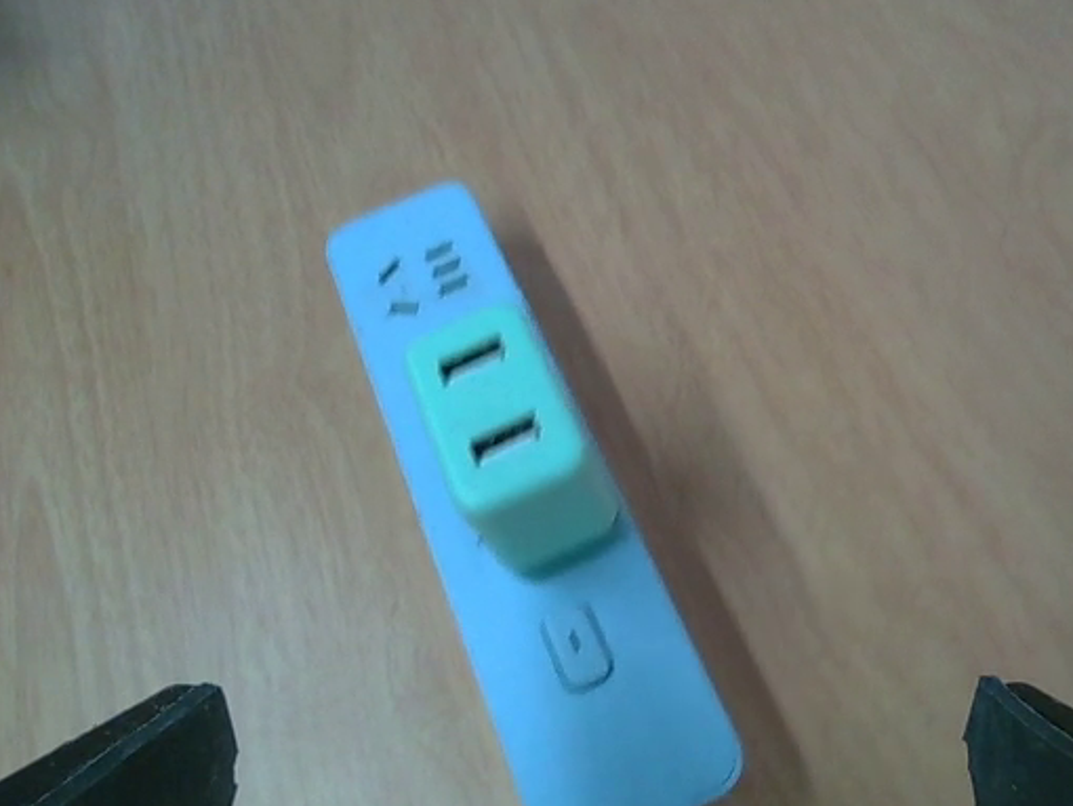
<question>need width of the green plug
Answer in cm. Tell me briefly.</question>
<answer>Around 2.5 cm across.</answer>
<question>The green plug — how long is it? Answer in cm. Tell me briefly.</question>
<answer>5.1 cm, roughly.</answer>
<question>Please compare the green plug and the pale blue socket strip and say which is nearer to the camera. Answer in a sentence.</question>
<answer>The nearer one is the green plug.</answer>
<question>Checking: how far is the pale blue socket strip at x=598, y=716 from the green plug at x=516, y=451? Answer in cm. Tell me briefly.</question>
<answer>Straight line: 6.0 cm.</answer>
